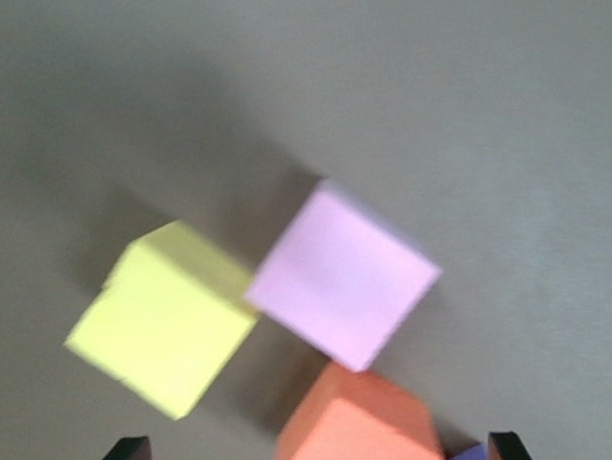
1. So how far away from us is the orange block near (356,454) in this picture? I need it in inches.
Approximately 10.3 in.
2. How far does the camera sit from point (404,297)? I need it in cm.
Maybe 24.8 cm.
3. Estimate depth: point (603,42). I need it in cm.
It's roughly 27.8 cm from the lens.
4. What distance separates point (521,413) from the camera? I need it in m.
It's about 0.312 m away.
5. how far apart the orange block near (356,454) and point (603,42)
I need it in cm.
23.9 cm or so.
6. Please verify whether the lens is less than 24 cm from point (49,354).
No
